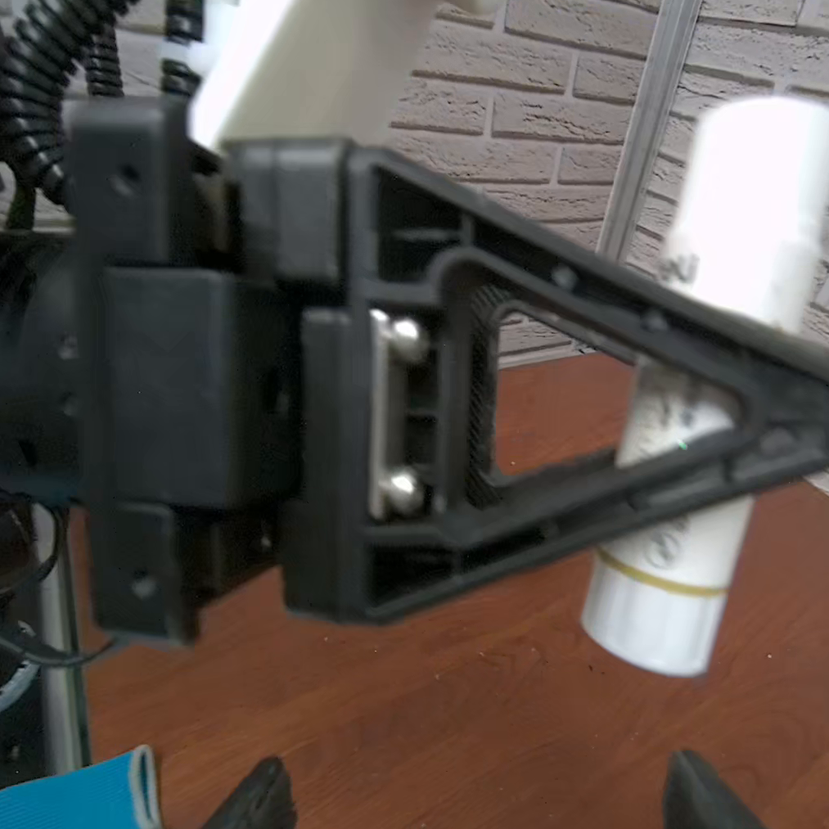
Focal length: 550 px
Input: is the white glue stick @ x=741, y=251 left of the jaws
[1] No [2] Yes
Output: [1] No
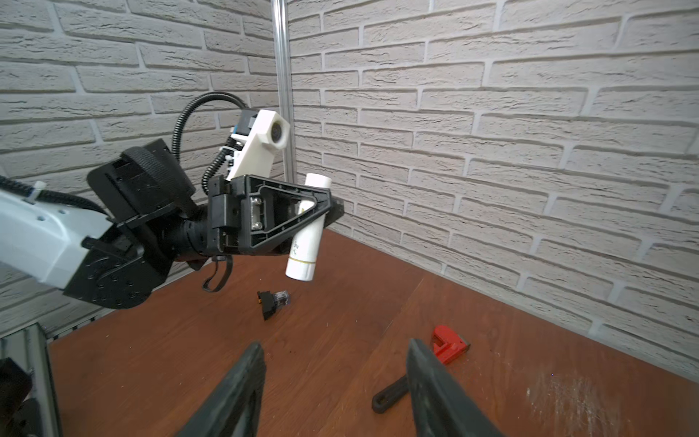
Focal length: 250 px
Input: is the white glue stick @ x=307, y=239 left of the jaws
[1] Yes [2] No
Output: [1] Yes
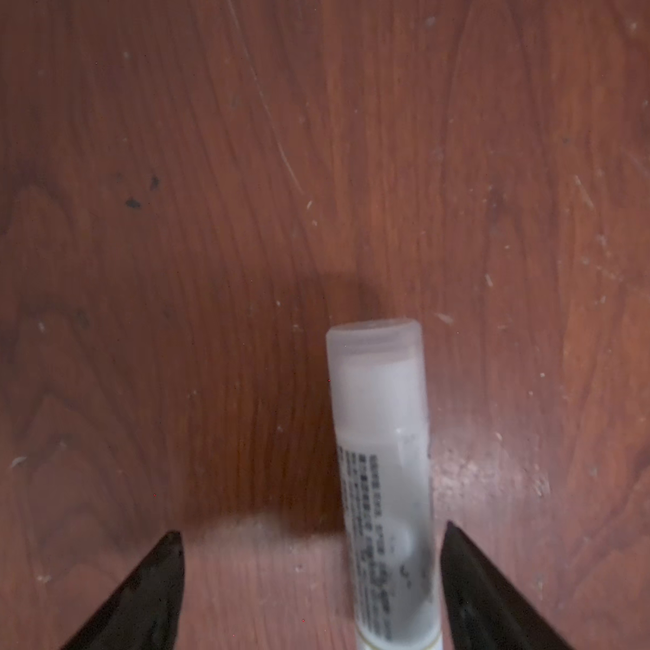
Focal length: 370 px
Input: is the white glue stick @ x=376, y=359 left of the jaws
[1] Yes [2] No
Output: [2] No
